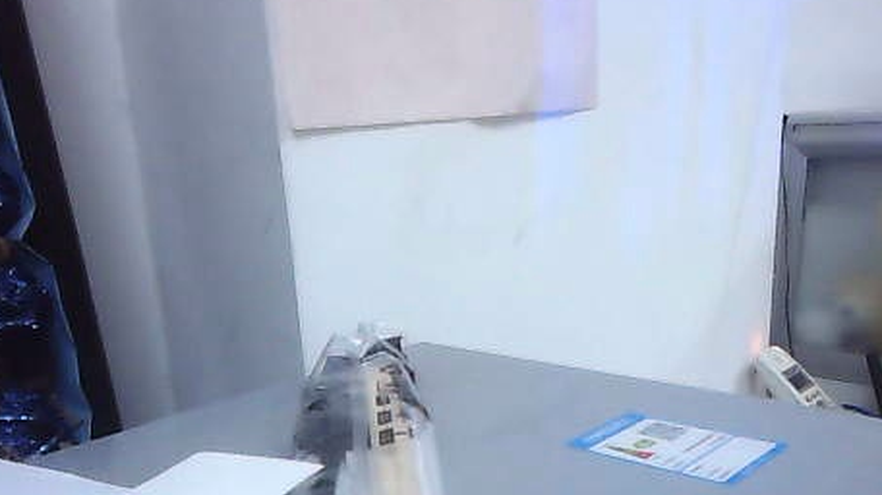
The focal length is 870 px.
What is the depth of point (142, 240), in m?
0.651
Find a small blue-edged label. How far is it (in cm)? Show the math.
Pixel: (677, 449)
Edge pixels: (592, 432), (761, 465)
Span in the image = sqrt((761 - 592)^2 + (465 - 432)^2) = 172 px
Physical span: about 6.4 cm
Depth = focal length * physical span / span in the image = 870 * 6.4 / 172 = 32.4 cm
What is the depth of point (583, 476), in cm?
29.5
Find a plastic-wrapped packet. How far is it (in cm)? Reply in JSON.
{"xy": [358, 470], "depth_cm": 27.6}
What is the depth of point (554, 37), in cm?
64.7
